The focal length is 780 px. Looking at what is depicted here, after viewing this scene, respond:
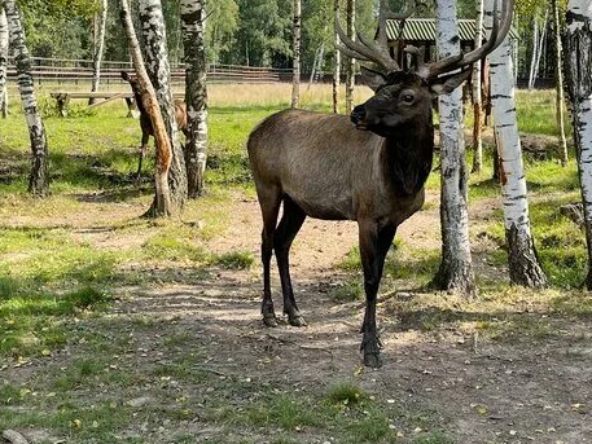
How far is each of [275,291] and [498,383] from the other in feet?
11.7

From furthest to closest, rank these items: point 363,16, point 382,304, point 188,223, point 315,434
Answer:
point 363,16, point 188,223, point 382,304, point 315,434

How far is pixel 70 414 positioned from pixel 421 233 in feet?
25.3

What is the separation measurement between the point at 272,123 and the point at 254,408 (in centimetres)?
340

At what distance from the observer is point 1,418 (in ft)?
18.8

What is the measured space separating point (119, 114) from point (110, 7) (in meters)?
19.8

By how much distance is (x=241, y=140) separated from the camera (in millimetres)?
21596

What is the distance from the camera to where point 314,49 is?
64.6 m

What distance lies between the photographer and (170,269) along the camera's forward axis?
405 inches

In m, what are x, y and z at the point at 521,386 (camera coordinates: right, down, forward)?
(1.84, 1.33, 6.27)

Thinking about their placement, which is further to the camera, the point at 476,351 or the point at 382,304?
the point at 382,304

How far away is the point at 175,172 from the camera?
13.4 metres

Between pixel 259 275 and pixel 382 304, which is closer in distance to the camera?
pixel 382 304

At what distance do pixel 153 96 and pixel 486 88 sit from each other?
9.24 metres

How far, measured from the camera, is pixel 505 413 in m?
5.79

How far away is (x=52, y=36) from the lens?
211 ft

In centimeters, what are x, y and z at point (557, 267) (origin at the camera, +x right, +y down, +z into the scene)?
(367, 64, 1060)

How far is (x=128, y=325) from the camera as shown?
26.3 feet

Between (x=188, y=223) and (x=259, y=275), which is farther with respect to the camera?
(x=188, y=223)

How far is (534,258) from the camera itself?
29.1 ft

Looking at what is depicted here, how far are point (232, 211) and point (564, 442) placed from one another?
903cm

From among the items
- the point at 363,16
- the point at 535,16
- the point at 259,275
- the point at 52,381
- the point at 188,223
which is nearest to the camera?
the point at 52,381

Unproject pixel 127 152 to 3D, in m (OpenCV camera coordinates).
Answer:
(-3.93, -1.71, 18.94)
